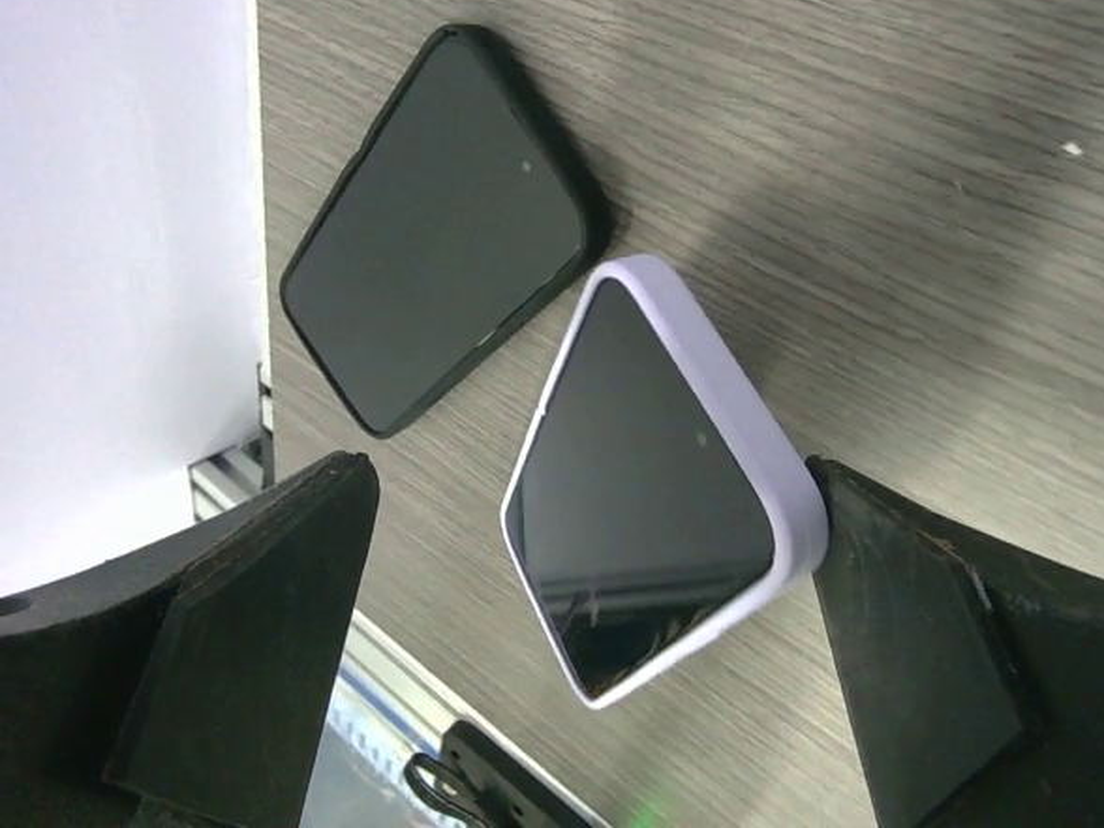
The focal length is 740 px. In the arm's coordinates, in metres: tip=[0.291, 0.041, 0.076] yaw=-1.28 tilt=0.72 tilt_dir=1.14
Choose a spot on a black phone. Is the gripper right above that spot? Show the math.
Black phone: pixel (464, 213)
Spot straight below the gripper: (628, 438)
Gap right in the image: about -0.077 m
Gap up in the image: about 0.033 m
Image right, in the arm's axes = (cos(yaw), sin(yaw)) = (cos(-1.28), sin(-1.28)) = (0.287, -0.958)
Image up, in the arm's axes = (-sin(yaw), cos(yaw)) = (0.958, 0.287)
Move = gap right * image right + gap up * image up = -0.077 * (0.287, -0.958) + 0.033 * (0.958, 0.287) = (0.010, 0.083) m
Goal = tip + move = (0.291, 0.041) + (0.010, 0.083) = (0.301, 0.124) m
Length of the move = sqrt(0.010^2 + 0.083^2) = 0.084 m
Lined up (within 0.02 m)? 0.084 >= 0.02, so no
